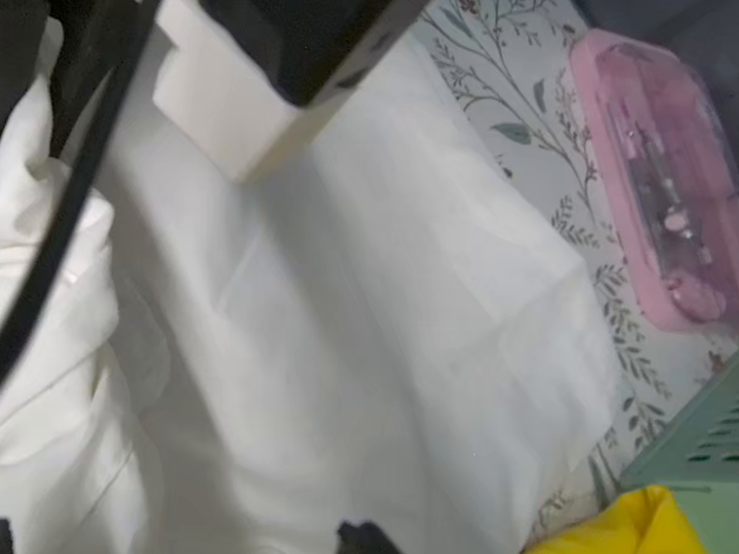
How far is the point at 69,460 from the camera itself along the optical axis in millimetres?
116

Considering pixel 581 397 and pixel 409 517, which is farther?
pixel 581 397

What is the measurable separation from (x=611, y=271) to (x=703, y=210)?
86mm

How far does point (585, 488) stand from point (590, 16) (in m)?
0.340

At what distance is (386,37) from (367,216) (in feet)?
0.684

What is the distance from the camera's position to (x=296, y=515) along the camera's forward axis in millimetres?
222

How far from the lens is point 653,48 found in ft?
1.554

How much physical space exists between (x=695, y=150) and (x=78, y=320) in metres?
0.444

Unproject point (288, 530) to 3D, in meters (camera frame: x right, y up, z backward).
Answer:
(-0.033, -0.090, -0.220)

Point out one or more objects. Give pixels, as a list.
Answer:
- white shorts (315,349)

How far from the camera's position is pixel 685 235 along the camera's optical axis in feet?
1.415

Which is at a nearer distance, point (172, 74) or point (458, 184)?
point (172, 74)

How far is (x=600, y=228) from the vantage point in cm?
41.2

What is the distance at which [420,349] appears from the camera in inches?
11.90

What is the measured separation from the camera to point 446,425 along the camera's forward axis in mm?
298

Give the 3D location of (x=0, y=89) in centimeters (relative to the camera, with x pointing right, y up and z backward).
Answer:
(-9.1, 4.4, -11.8)

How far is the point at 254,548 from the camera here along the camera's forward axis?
0.215 meters

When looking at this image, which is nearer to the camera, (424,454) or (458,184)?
(424,454)
